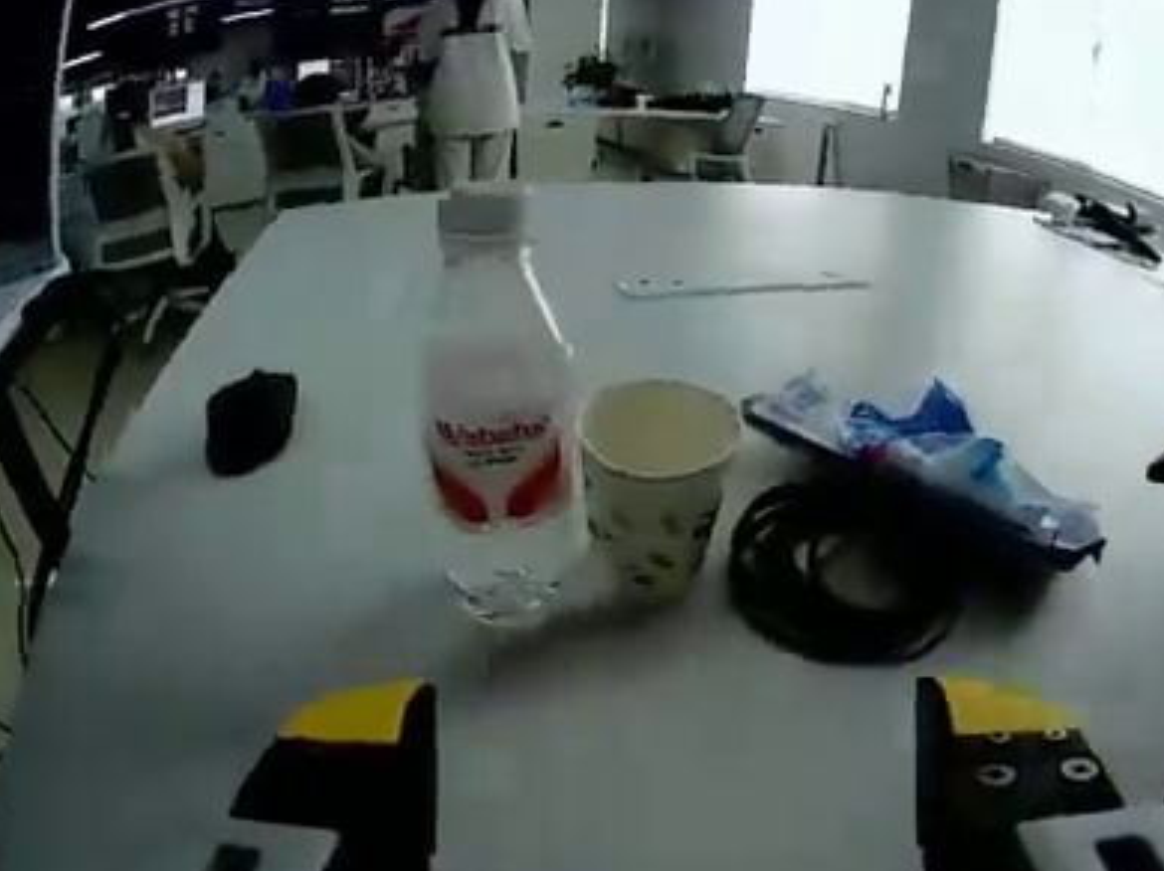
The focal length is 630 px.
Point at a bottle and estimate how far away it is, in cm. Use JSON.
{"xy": [496, 368], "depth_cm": 19.3}
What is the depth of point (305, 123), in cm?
207.0
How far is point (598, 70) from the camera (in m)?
3.411
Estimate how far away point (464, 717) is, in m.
0.211
